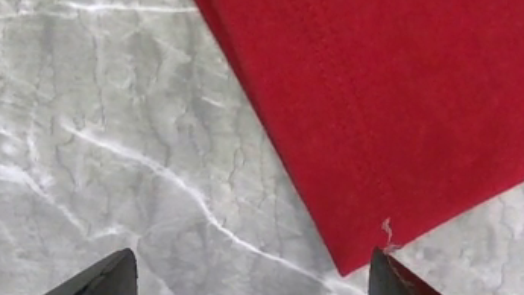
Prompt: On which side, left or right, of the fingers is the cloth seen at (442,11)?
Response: Horizontally, the cloth seen at (442,11) is offset from the gripper to the right.

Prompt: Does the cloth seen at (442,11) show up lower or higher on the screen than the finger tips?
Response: In the picture, the cloth seen at (442,11) appears higher than the finger tips.

